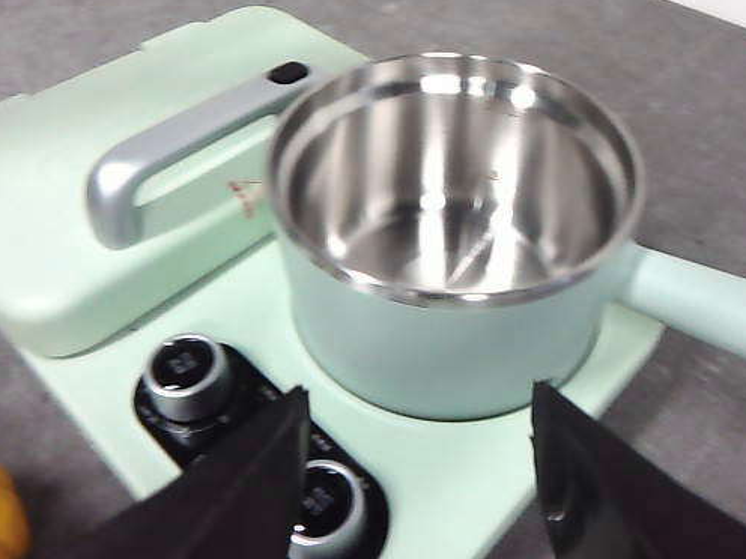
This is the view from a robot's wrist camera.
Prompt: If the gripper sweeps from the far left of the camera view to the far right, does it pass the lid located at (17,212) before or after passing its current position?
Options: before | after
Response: before

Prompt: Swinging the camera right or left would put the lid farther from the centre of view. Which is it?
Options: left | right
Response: right

